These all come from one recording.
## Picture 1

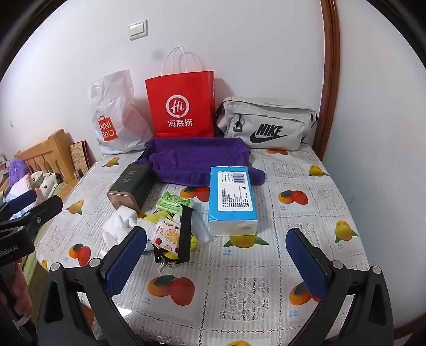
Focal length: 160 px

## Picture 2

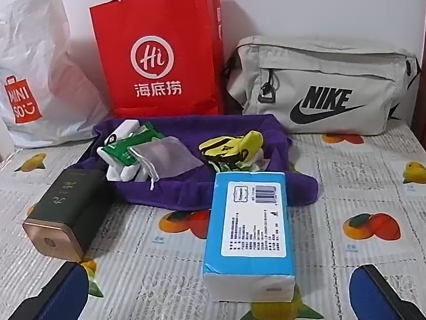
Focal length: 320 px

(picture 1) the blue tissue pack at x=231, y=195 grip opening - 8.7 cm
